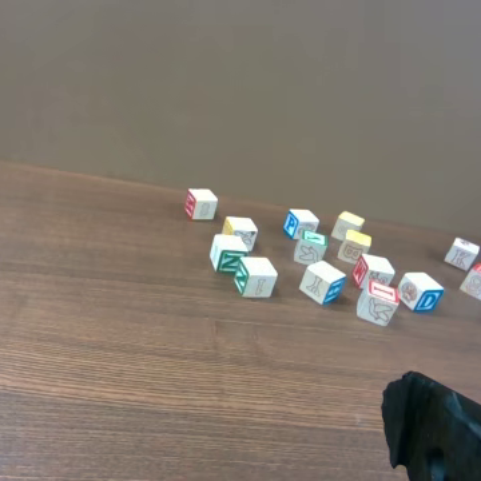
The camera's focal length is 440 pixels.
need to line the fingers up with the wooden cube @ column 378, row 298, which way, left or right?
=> Right
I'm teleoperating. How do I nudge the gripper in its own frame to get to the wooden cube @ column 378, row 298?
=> 18.6 centimeters to the right, 16.4 centimeters down and 28.4 centimeters forward
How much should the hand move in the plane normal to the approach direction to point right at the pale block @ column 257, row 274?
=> 6.6 centimeters to the right and 14.0 centimeters down
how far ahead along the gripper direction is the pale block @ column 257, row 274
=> 28.9 centimeters
